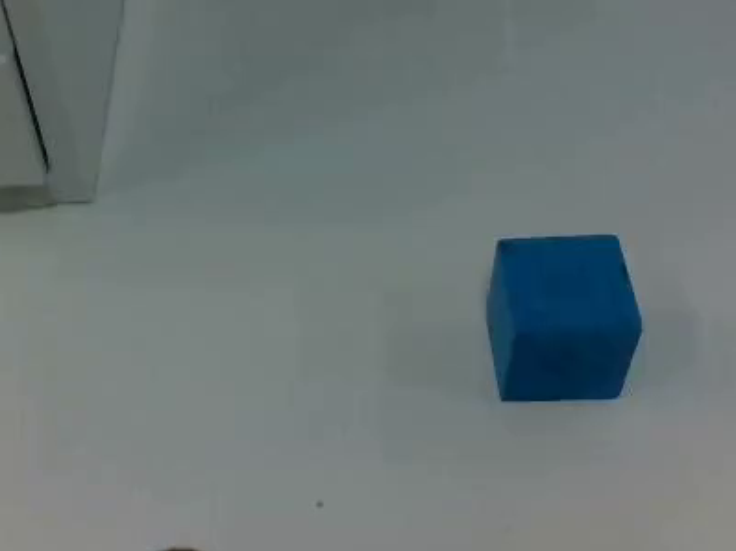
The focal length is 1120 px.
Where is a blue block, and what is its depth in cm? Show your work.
Location: (563, 309)
Endpoints: (561, 237), (566, 397)
Size in the image = √((566 - 561)² + (397 - 237)²) = 160 px
True size ≈ 6.6 cm
Depth = focal length × true size / size in the image = 1120 × 6.6 / 160 = 46.2 cm
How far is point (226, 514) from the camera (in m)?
0.448
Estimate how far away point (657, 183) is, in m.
0.551
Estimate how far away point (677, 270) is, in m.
0.514
